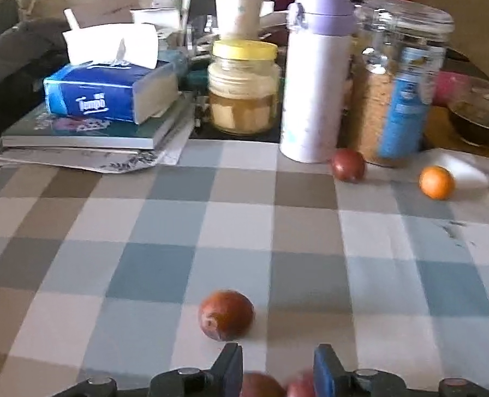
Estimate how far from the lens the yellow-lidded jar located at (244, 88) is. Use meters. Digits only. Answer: 0.473
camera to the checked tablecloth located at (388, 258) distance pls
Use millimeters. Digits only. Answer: 338
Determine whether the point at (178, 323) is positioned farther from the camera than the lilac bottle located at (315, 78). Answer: no
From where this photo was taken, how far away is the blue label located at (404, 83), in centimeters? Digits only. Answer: 39.3
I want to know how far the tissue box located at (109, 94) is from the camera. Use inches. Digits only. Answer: 18.9
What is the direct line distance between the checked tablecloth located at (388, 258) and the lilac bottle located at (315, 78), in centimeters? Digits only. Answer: 19.7
